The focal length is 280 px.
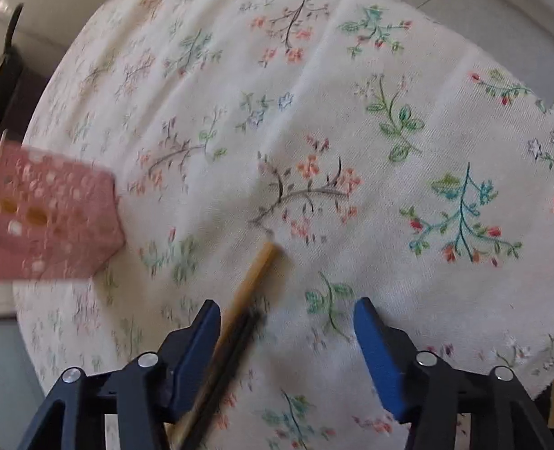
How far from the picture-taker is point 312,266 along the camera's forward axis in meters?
0.125

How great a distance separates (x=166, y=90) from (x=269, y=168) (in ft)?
0.368

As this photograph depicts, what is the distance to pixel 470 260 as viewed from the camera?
96 mm

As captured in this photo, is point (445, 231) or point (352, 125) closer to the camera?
point (445, 231)

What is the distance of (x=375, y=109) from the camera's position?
118mm

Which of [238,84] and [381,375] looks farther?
[238,84]

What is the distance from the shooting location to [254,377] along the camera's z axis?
13.0 centimetres

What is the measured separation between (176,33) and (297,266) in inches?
8.40

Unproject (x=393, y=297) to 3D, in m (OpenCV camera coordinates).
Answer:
(0.050, 0.030, 0.109)

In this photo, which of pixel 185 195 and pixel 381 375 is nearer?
pixel 381 375

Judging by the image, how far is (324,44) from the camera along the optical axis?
130mm

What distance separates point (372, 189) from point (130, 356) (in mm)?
196

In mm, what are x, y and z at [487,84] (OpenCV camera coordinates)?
(101, -71, 94)

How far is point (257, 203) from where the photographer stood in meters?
0.138

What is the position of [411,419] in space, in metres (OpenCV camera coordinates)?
(0.037, 0.054, 0.057)

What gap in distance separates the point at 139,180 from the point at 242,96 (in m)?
0.090

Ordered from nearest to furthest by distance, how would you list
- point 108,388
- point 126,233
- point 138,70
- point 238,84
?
1. point 108,388
2. point 238,84
3. point 126,233
4. point 138,70

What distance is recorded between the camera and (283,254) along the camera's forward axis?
0.131 m

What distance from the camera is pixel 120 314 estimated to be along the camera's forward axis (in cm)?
17.6

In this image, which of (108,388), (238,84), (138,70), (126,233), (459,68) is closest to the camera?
(108,388)

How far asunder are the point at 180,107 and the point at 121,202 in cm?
8.0

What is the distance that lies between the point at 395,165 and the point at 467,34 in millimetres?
97

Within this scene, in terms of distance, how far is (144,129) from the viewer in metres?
0.179
